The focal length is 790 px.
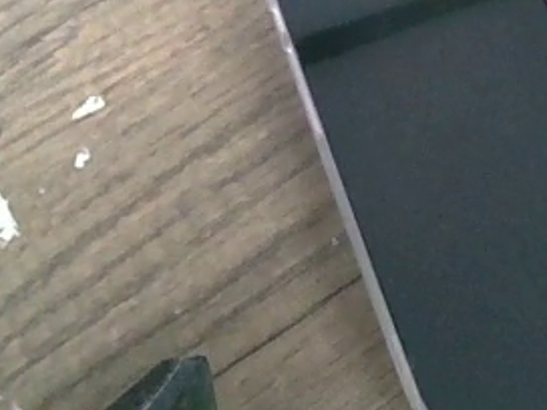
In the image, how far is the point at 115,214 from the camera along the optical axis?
0.242 metres

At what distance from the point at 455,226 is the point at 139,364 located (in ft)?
0.330

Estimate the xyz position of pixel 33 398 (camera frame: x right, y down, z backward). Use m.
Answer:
(-0.063, 0.051, -0.230)

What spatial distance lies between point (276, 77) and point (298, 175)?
0.110 feet

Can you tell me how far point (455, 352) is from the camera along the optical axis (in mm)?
175

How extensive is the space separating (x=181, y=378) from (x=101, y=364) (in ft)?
0.496

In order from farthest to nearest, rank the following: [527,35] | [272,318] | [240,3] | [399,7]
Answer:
[240,3], [272,318], [399,7], [527,35]

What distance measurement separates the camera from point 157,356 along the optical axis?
22.7 cm

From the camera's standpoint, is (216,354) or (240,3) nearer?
(216,354)

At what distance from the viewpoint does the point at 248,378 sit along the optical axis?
22.1 centimetres

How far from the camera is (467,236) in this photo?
17.0 cm

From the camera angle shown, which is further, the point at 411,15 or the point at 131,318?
the point at 131,318

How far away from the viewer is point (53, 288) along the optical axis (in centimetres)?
23.9

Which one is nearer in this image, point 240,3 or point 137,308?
point 137,308

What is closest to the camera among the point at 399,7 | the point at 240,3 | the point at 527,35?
the point at 527,35

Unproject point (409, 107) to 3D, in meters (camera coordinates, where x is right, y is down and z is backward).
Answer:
(0.031, -0.022, -0.179)

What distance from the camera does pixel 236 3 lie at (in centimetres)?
25.7

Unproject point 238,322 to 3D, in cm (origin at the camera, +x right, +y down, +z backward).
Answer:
(-0.9, 3.2, -22.6)

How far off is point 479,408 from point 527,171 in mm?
53

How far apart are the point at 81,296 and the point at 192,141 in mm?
54

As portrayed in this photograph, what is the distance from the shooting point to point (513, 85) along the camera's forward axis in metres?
0.160

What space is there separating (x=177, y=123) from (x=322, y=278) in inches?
2.61

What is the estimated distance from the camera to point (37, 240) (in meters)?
0.244
